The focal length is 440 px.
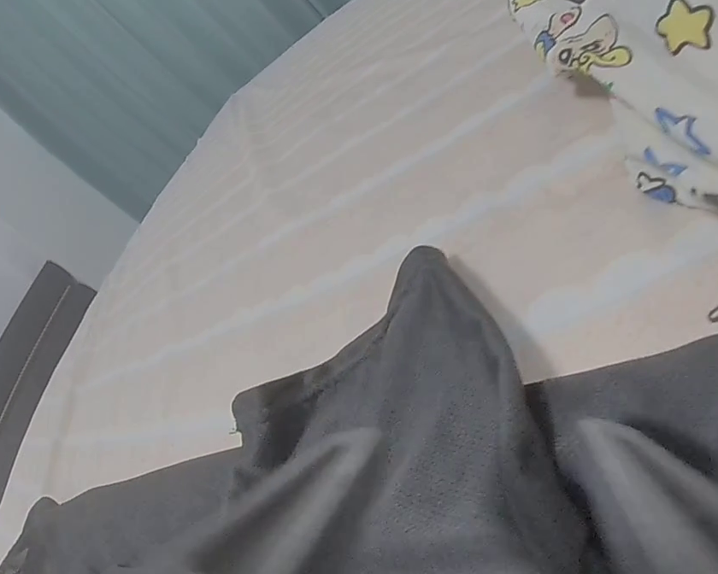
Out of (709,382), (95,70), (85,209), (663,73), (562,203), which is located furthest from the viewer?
(85,209)

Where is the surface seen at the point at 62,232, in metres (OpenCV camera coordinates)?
(-1.567, -0.223, 2.192)

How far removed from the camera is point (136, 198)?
261.7cm

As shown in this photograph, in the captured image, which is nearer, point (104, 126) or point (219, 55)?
point (219, 55)

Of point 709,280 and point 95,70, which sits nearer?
point 709,280

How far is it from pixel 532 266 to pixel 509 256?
15 millimetres

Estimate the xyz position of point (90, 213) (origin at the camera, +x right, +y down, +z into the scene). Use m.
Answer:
(-1.542, -0.358, 2.400)

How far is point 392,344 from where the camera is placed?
0.18 metres

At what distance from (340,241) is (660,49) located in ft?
0.73

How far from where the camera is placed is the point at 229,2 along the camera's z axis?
144.6cm

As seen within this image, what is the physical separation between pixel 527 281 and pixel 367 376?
0.08 m

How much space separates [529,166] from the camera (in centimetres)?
20.4

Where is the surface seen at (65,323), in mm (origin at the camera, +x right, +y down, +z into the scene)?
(-1437, 217, 2071)

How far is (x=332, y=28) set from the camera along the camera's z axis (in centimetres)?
92.0

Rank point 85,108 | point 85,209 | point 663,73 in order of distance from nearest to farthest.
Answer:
point 663,73 < point 85,108 < point 85,209

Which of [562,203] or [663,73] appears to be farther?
[562,203]

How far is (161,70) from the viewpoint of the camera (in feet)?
5.82

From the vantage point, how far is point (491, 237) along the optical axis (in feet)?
0.65

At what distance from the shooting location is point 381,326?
7.90 inches

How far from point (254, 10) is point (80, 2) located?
0.84 metres

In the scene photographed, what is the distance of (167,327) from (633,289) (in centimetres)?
44.0

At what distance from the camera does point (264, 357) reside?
0.946 ft

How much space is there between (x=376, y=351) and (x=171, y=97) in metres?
2.10
